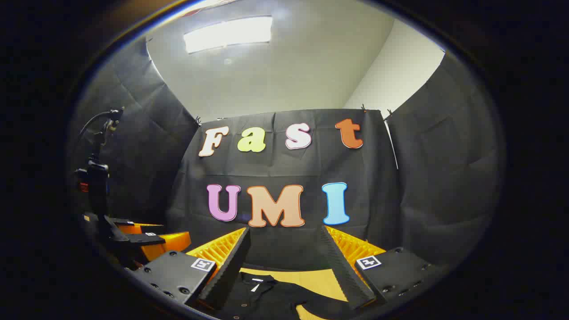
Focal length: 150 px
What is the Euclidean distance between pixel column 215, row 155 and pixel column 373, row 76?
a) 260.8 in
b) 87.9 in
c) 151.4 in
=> b
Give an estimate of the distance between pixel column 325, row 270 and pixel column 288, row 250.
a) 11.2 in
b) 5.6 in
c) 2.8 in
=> a
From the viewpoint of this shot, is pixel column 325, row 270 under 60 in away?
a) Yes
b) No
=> a
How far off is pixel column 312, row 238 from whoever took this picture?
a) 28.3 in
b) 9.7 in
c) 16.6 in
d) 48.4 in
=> a
